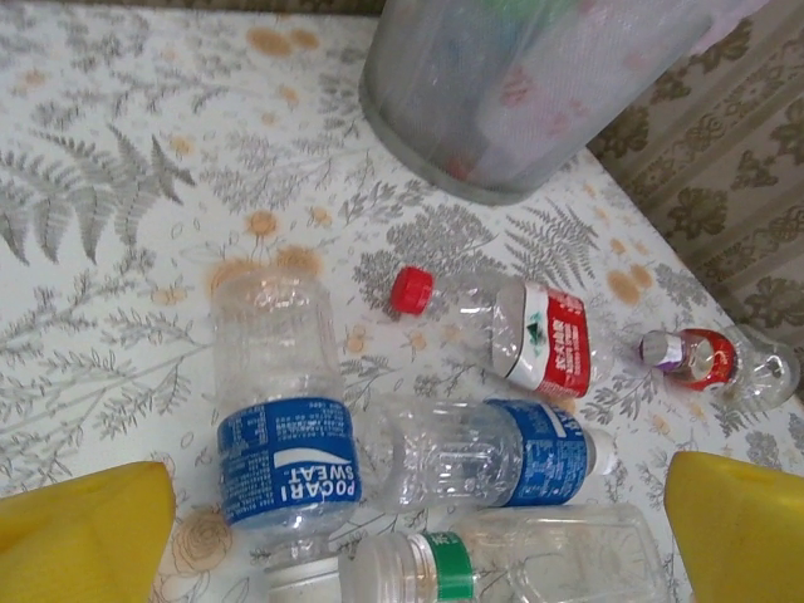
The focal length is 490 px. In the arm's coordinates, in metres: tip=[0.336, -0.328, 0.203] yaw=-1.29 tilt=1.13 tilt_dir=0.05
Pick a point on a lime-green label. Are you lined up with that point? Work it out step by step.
Lime-green label: pixel (454, 565)
Going straight down, the gripper lands at: (263, 574)
Error right in the picture ≈ 0.086 m
Error up in the picture ≈ 0.006 m
Picture right, in the arm's axes = (cos(yaw), sin(yaw)) = (cos(-1.29), sin(-1.29)) = (0.277, -0.961)
Picture up, in the arm's axes = (-sin(yaw), cos(yaw)) = (0.961, 0.277)
Move = error right * picture right + error up * picture up = 0.086 * (0.277, -0.961) + 0.006 * (0.961, 0.277) = (0.030, -0.081) m
Target = tip + move = (0.336, -0.328) + (0.030, -0.081) = (0.366, -0.409) m
Distance to move = sqrt(0.030^2 + (-0.081)^2) = 0.086 m
Lined up (within 0.02 m)? 0.086 >= 0.02, so no
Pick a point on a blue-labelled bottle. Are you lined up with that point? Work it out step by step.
Blue-labelled bottle: pixel (285, 445)
Going straight down, the gripper lands at: (263, 574)
Error right in the picture ≈ -0.003 m
Error up in the picture ≈ 0.046 m
Picture right, in the arm's axes = (cos(yaw), sin(yaw)) = (cos(-1.29), sin(-1.29)) = (0.277, -0.961)
Picture up, in the arm's axes = (-sin(yaw), cos(yaw)) = (0.961, 0.277)
Move = error right * picture right + error up * picture up = -0.003 * (0.277, -0.961) + 0.046 * (0.961, 0.277) = (0.043, 0.016) m
Target = tip + move = (0.336, -0.328) + (0.043, 0.016) = (0.379, -0.312) m
Distance to move = sqrt(0.043^2 + 0.016^2) = 0.046 m
Lined up (within 0.02 m)? 0.046 >= 0.02, so no
